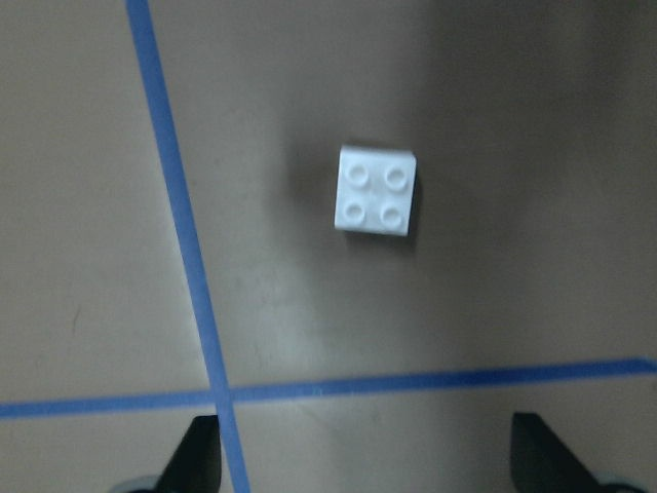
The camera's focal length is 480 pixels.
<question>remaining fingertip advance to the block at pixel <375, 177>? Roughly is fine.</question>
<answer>Around 5 cm forward.</answer>
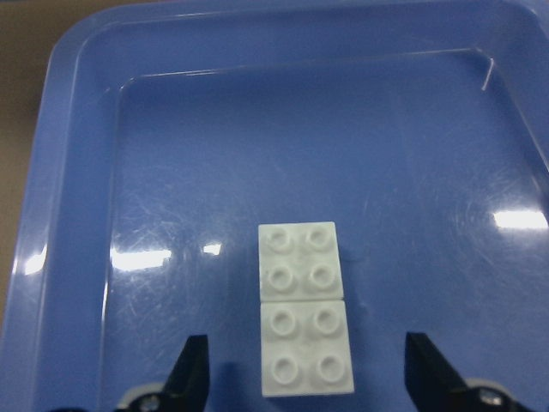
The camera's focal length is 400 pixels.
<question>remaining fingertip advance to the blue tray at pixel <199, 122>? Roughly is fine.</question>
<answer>Around 6 cm forward.</answer>
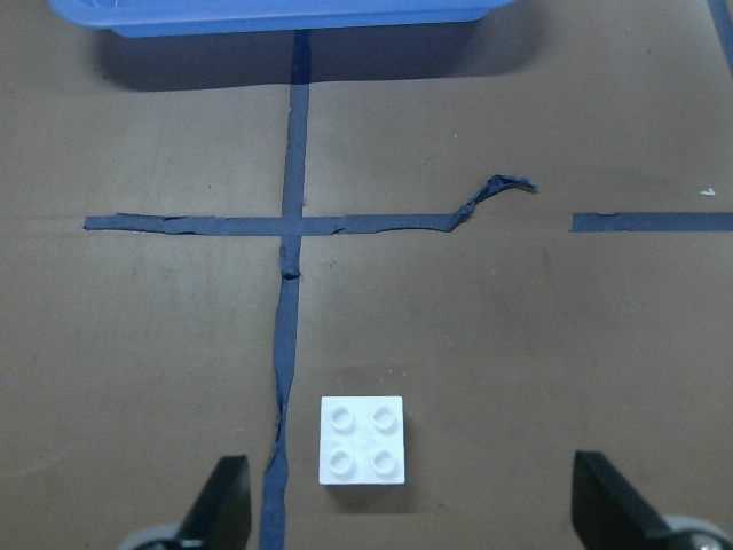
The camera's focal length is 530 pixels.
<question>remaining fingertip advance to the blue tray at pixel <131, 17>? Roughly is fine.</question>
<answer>Around 13 cm forward.</answer>
